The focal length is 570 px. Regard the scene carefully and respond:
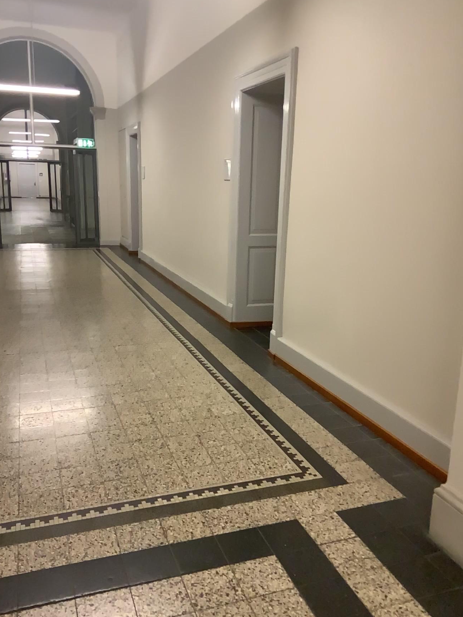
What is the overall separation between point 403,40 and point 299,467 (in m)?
2.44

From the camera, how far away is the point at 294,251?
4.59 meters

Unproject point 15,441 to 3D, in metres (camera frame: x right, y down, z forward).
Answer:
(-1.24, 0.76, 3.27)

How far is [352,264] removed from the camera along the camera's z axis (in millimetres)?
3800

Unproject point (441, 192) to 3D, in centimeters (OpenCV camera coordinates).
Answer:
(109, -60, 294)

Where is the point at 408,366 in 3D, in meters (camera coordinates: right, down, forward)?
(1.02, 0.33, 3.27)

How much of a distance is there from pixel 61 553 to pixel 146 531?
36 centimetres

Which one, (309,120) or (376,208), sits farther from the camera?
(309,120)

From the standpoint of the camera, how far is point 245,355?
4.94m

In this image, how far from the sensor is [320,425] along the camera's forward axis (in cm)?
361

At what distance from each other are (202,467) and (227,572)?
85 centimetres

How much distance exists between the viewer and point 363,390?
3.75 m

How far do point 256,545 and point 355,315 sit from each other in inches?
72.8

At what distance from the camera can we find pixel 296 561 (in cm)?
230

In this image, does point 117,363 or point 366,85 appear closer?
point 366,85

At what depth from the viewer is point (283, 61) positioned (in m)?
4.55

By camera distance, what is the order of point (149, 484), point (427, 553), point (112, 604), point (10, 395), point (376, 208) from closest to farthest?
point (112, 604)
point (427, 553)
point (149, 484)
point (376, 208)
point (10, 395)

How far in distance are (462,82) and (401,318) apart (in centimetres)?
129

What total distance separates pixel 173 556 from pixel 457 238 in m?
2.01

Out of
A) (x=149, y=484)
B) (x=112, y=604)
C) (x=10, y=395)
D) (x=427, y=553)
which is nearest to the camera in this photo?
(x=112, y=604)

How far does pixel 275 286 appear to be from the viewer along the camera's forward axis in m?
4.95

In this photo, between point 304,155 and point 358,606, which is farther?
point 304,155

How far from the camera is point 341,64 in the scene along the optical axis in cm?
379
